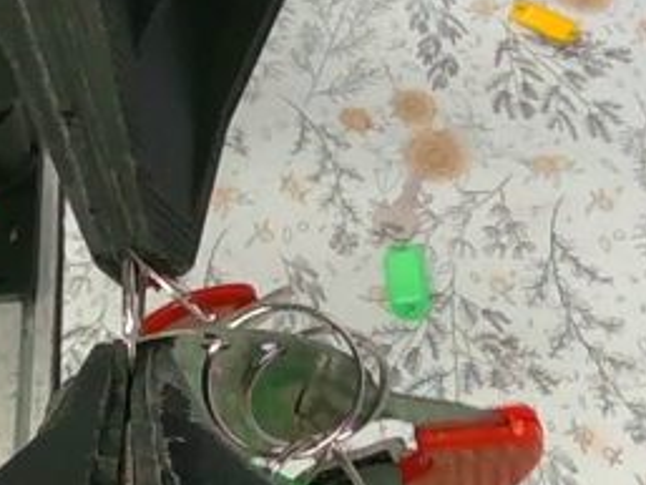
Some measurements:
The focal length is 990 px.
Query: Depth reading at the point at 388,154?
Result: 63.6 centimetres
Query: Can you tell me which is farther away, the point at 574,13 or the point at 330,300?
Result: the point at 574,13
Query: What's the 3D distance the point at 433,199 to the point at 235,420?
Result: 48.3 centimetres
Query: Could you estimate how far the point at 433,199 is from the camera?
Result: 61.9 centimetres
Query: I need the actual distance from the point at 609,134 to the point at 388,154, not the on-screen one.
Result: 13.8 centimetres
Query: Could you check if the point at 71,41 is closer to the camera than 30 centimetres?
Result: yep
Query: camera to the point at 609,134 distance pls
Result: 65.6 centimetres
